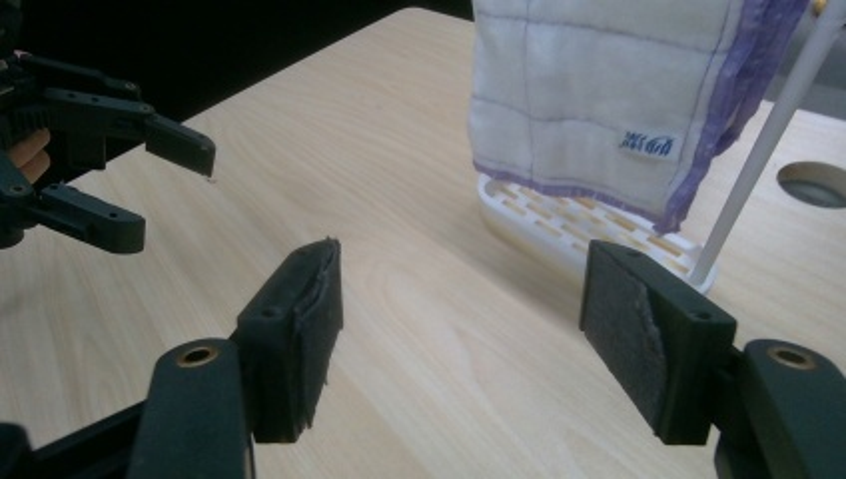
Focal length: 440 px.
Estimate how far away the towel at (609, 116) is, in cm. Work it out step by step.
Physical size ~ 12.8 cm
Endpoints: (469, 116), (749, 116)
Apparent size = 749 - 469 = 280 px
Depth = focal length * physical size / apparent size = 440 * 12.8 / 280 = 20.1 cm
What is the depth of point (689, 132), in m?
0.174
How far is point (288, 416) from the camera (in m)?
0.069
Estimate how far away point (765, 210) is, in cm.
29.8
